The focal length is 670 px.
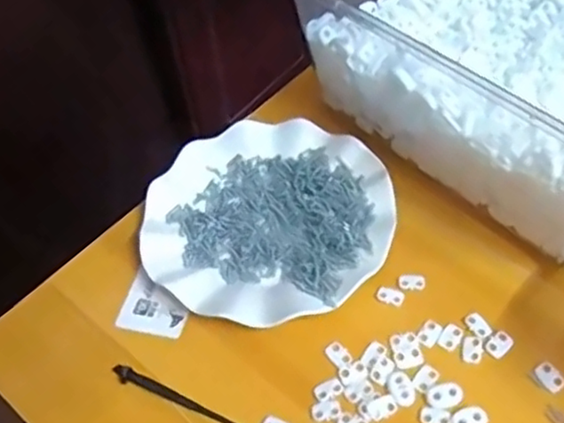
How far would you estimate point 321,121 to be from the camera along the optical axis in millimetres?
611

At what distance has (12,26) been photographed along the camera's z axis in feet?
2.57

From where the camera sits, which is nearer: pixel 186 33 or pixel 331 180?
pixel 331 180

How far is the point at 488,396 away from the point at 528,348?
0.04 meters

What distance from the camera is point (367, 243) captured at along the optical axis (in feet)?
1.55

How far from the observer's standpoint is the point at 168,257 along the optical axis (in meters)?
0.48

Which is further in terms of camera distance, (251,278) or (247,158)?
(247,158)

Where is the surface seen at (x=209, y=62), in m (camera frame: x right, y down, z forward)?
(-0.108, -0.221, 0.992)

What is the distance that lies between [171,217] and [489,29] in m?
0.30

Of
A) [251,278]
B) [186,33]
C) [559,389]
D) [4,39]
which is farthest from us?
[186,33]

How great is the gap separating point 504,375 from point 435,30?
0.29 m

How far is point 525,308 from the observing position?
1.492 ft

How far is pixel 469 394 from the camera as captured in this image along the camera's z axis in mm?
417

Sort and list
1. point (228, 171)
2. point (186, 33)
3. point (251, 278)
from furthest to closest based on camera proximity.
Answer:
1. point (186, 33)
2. point (228, 171)
3. point (251, 278)

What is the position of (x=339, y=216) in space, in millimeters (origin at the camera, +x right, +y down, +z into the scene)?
(43, 4, 497)

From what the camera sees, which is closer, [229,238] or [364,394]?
[364,394]

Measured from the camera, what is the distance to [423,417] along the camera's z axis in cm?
41.1

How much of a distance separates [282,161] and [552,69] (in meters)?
0.22

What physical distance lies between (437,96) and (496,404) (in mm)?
204

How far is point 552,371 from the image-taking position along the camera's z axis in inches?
16.61

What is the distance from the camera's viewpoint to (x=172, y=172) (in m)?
0.53

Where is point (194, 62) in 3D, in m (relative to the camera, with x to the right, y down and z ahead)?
(-0.128, -0.217, 0.974)

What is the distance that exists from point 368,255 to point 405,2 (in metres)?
0.24
